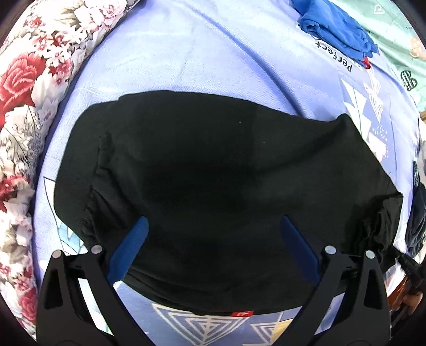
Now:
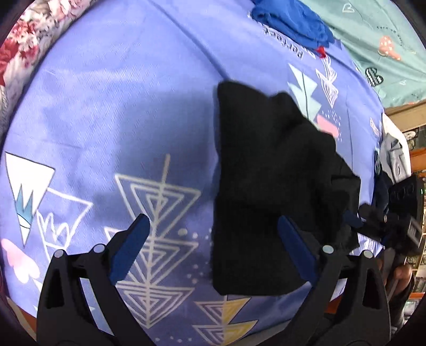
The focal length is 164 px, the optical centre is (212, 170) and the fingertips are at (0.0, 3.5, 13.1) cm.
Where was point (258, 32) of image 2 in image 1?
[310, 45]
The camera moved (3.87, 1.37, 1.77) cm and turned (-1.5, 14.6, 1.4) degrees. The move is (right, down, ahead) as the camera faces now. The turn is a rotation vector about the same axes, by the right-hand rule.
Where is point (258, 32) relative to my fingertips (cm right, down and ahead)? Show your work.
Match in image 1: (310, 45)
Lens distortion: too large to triangulate
Depth by eye ≈ 17.7 cm
Right of the camera ≈ 6.9 cm
Down from the camera ≈ -21.1 cm
Offset = (right, down, depth) - fingertips = (6.9, -21.1, 17.7) - (0.0, 3.5, 13.1) = (6.9, -24.6, 4.6) cm
Would closing now pinch that exact spot? no
